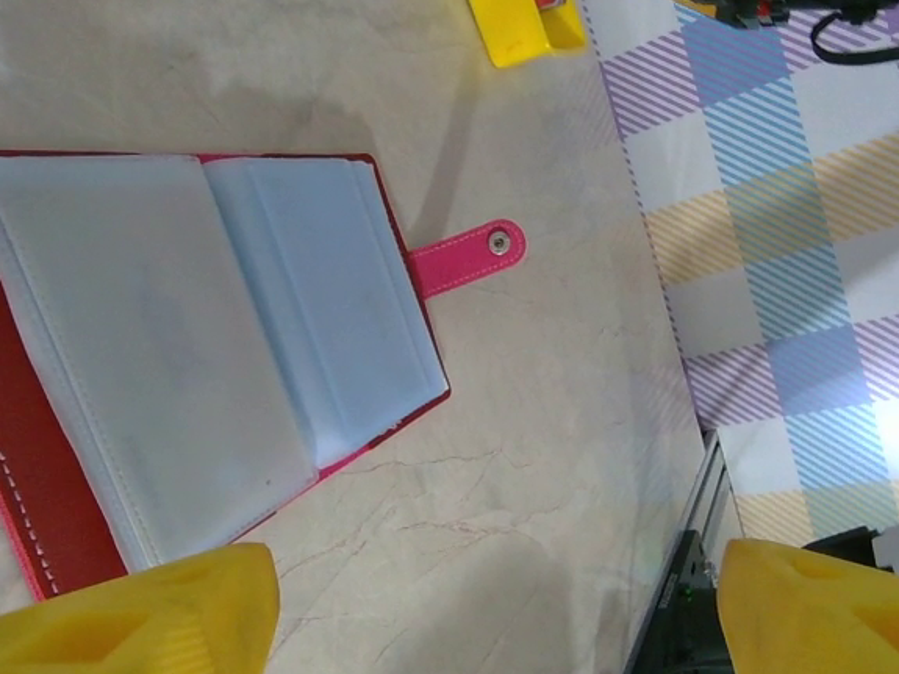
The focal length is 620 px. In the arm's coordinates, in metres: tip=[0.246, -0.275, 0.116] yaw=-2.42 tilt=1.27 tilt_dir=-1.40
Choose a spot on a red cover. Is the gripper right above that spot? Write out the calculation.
Red cover: pixel (53, 521)
Going straight down, the gripper lands at: (121, 608)
Offset right in the picture ≈ -0.023 m
Offset up in the picture ≈ 0.015 m
Picture right, in the arm's axes = (cos(yaw), sin(yaw)) = (cos(-2.42), sin(-2.42)) = (-0.751, -0.661)
Picture up, in the arm's axes = (-sin(yaw), cos(yaw)) = (0.661, -0.751)
Move = offset right · picture right + offset up · picture up = -0.023 · (-0.751, -0.661) + 0.015 · (0.661, -0.751) = (0.027, 0.004) m
Goal = tip + move = (0.246, -0.275) + (0.027, 0.004) = (0.273, -0.271) m
Length of the move = √(0.027² + 0.004²) = 0.027 m
Lined up (within 0.02 m)? 0.027 ≥ 0.02, so no
